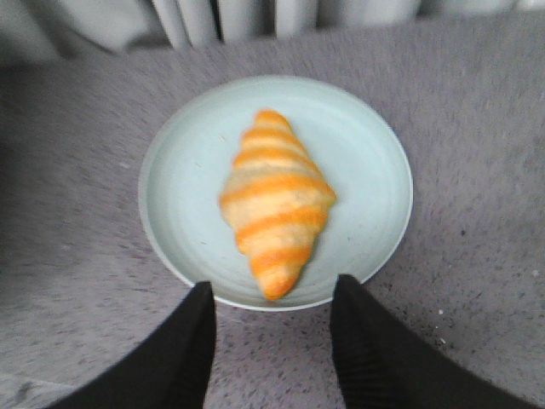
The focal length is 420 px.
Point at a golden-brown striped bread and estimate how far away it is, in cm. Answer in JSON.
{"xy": [277, 198], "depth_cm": 28.9}
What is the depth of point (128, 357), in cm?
7.8
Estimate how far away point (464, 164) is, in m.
0.366
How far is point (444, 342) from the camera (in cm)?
29.1
